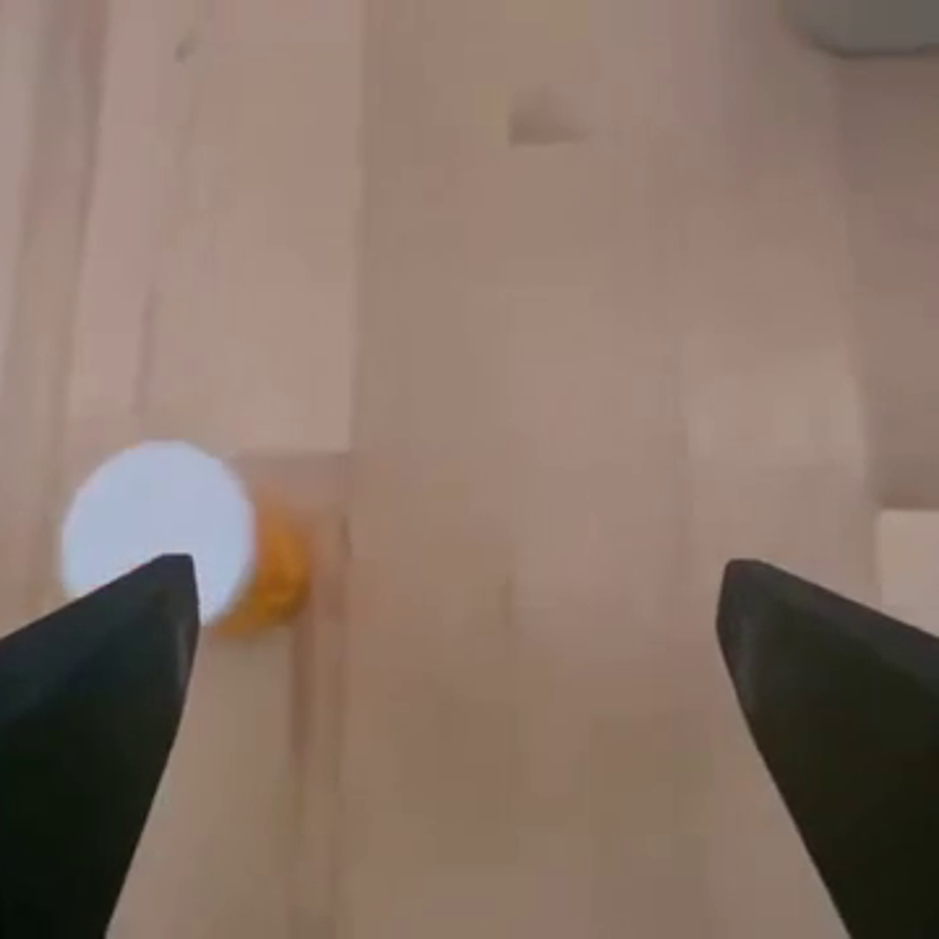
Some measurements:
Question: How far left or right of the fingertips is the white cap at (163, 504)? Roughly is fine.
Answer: Approximately 6 cm to the left.

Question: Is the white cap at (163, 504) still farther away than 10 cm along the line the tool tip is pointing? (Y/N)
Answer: N

